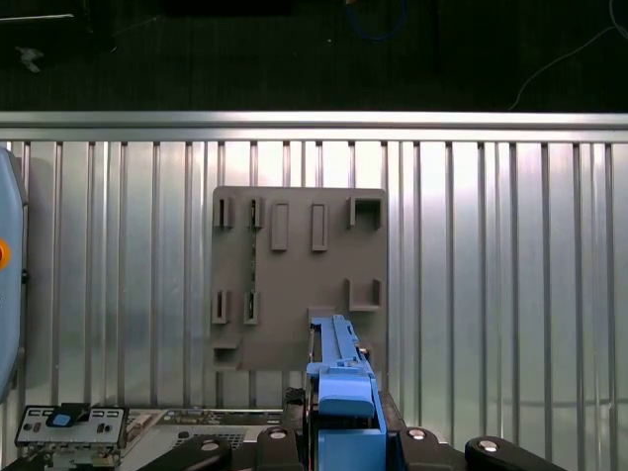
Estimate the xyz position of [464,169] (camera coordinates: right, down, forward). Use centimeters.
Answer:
(18.5, -8.1, 48.1)

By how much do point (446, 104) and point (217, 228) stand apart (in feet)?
3.673

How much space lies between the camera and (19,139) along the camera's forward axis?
47.5cm

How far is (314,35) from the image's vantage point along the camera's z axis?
1.328 m

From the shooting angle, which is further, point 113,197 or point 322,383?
point 113,197

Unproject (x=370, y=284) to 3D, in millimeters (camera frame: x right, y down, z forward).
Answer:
(66, 58, 459)

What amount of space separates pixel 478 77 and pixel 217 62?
88.9 cm

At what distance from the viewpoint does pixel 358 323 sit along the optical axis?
17.95 inches

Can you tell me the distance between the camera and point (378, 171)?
1.572 ft

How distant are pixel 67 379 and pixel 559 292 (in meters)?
0.607

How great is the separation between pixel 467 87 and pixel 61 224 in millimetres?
1291

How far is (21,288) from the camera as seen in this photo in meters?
0.432

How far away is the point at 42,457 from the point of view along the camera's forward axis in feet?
1.120

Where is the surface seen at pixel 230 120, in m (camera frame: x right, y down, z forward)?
(-0.101, -0.140, 0.478)

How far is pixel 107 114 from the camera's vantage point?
477 mm

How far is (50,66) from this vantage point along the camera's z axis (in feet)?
4.304

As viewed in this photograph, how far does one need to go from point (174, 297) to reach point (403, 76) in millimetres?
1155

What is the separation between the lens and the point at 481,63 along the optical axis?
1337 mm

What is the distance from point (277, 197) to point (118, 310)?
0.236 m

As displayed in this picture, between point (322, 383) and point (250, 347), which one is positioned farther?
point (250, 347)

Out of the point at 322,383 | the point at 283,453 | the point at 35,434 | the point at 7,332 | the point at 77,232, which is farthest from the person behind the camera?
the point at 77,232

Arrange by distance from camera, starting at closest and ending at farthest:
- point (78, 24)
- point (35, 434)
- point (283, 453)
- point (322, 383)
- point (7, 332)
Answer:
point (283, 453) < point (322, 383) < point (35, 434) < point (7, 332) < point (78, 24)

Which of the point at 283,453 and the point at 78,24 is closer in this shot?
the point at 283,453
